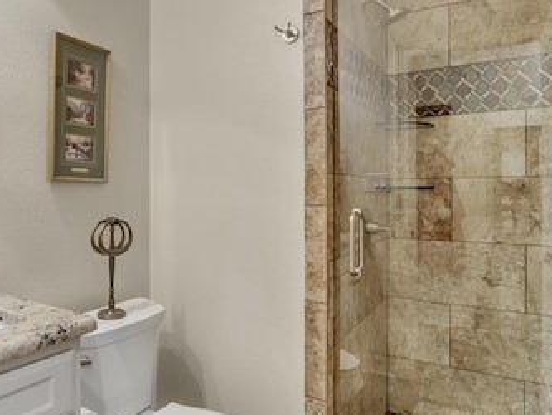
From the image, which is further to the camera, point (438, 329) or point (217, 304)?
point (438, 329)

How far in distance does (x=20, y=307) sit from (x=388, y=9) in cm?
185

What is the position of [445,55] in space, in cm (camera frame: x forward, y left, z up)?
(208, -73, 68)

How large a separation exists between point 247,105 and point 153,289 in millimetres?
942

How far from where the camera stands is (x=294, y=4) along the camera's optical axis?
1650 mm

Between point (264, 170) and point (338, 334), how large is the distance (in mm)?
676

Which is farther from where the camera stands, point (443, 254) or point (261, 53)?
point (443, 254)

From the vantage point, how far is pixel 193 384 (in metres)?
1.91

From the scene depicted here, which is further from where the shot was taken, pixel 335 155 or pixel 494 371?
pixel 494 371

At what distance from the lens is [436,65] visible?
210 cm

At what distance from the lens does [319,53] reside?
1.60 metres

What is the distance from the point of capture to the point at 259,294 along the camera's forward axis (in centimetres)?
177

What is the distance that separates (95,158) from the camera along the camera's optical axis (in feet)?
5.61

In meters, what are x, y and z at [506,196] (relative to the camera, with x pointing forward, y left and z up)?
(2.07, -0.97, 0.05)

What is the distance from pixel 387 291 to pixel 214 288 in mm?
863

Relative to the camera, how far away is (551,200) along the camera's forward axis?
2.00 meters

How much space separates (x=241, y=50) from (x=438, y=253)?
130 centimetres

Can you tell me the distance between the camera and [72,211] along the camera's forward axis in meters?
1.63

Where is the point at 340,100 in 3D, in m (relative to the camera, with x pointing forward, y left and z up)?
(1.73, -0.23, 0.41)

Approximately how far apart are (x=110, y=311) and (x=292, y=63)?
44.0 inches

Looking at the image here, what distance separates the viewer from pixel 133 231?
191 centimetres
